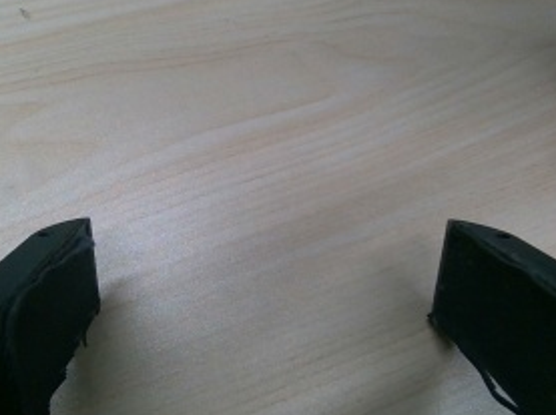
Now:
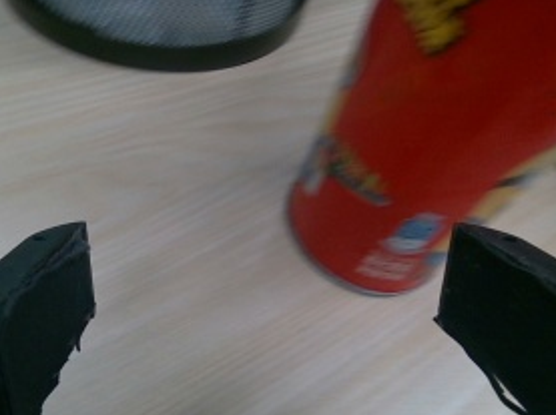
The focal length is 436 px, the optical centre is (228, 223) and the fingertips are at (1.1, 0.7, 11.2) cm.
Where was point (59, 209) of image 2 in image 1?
[275, 82]
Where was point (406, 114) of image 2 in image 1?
out of view
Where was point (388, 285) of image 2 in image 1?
out of view
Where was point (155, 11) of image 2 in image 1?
out of view
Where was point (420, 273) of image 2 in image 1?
out of view
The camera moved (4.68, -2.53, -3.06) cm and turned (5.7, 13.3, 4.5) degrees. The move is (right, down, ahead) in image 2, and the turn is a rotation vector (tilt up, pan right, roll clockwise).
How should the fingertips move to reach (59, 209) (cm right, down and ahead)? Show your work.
Match in image 1: (275, 82)
Lens distortion: small
Without the rotation = (275, 82) rotated by (-5.7, -13.3, -4.5) degrees = (164, 129)
Shift in x = 164 - 59 = 105 px
Pixels from centre = 164 - 228 = -64 px
Depth = (focal length · move right - pixels from centre · move ahead) / shift = (436 · 4.68 - (-64) · (-3.06)) / 105 = (2040.48 - 195.84) / 105 = 1844.64 / 105 = 17.6 cm
Right of the camera = (x - centre x) · depth / focal length = (59 - 228) · 17.6 / 436 = -6.8 cm
Down from the camera = (y - centre y) · depth / focal length = (209 - 223) · 17.6 / 436 = -0.6 cm
From the fingertips = (right, down, depth) - fingertips = (-6.8, -0.6, 17.6) - (1.1, 0.7, 11.2) = (-7.9, -1.3, 6.4) cm
Would closing now pinch that exact spot? no
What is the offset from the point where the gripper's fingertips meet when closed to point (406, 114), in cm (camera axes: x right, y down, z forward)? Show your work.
Match in image 1: out of view, so can't triangulate
Estimated depth ≈ 11.5 cm
Right of the camera = (x - centre x) · depth / focal length = (406 - 228) · 11.5 / 436 = 4.7 cm
Down from the camera = (y - centre y) · depth / focal length = (114 - 223) · 11.5 / 436 = -2.9 cm
From the fingertips = (right, down, depth) - fingertips = (4.7, -2.9, 11.5) - (1.1, 0.7, 11.2) = (3.6, -3.6, 0.3) cm
Would closing now pinch that exact spot? no
